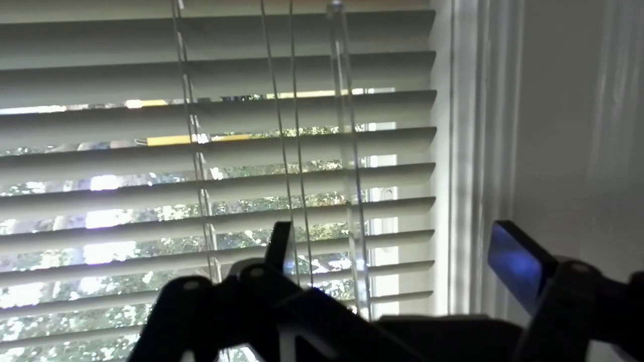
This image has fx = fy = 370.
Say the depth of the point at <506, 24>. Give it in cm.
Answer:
around 18.1cm
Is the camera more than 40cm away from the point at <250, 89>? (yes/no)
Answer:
no
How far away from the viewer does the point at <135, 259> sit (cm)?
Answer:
around 21.1cm
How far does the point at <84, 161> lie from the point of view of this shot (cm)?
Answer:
around 19.1cm
